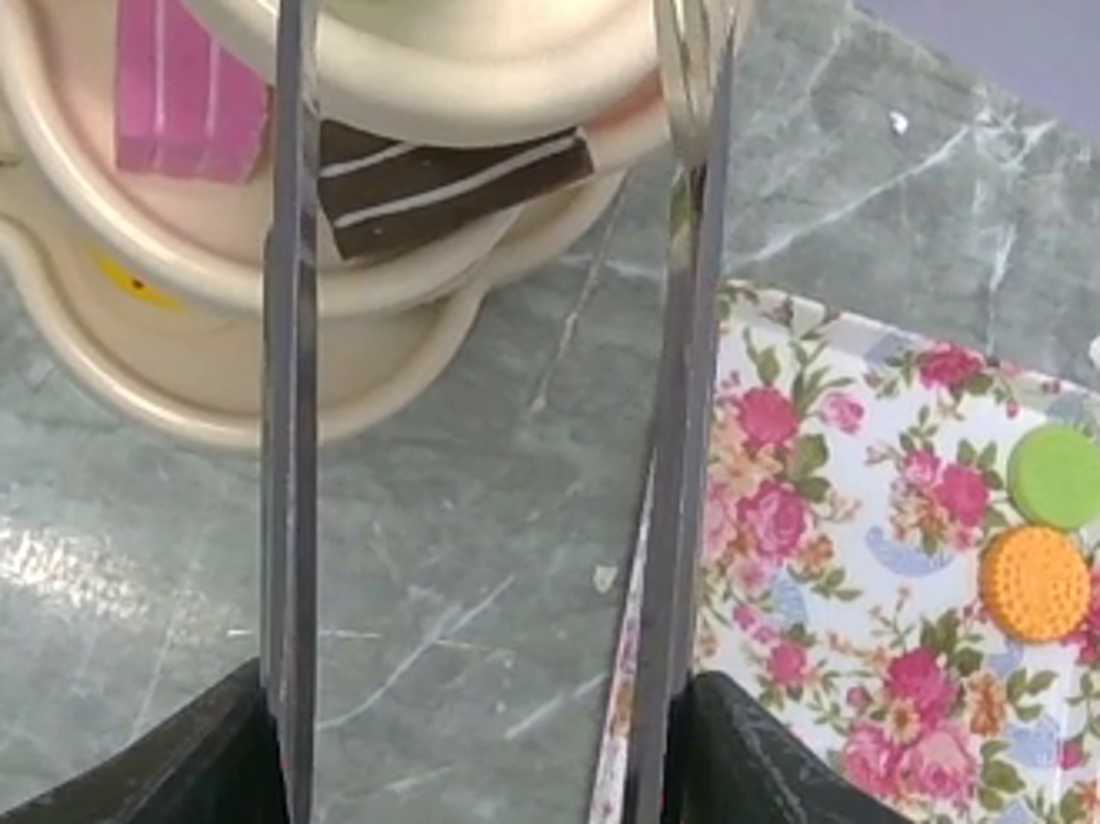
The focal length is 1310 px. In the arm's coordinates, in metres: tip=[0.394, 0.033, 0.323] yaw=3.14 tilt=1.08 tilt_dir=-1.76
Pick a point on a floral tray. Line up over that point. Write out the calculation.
Floral tray: at (861, 435)
Where the gripper would land: (225, 733)
Gap right in the image ≈ 0.241 m
Gap up in the image ≈ 0.121 m
Image right, in the arm's axes = (cos(yaw), sin(yaw)) = (cos(3.14), sin(3.14)) = (-1.000, 0.002)
Image up, in the arm's axes = (-sin(yaw), cos(yaw)) = (-0.002, -1.000)
Move = gap right · image right + gap up · image up = 0.241 · (-1.000, 0.002) + 0.121 · (-0.002, -1.000) = (-0.241, -0.121) m
New position = tip + move = (0.394, 0.033) + (-0.241, -0.121) = (0.153, -0.088) m
Length of the move = √((-0.241)² + (-0.121)²) = 0.270 m
Lined up before the move (within 0.02 m)? 0.270 ≥ 0.02, so no
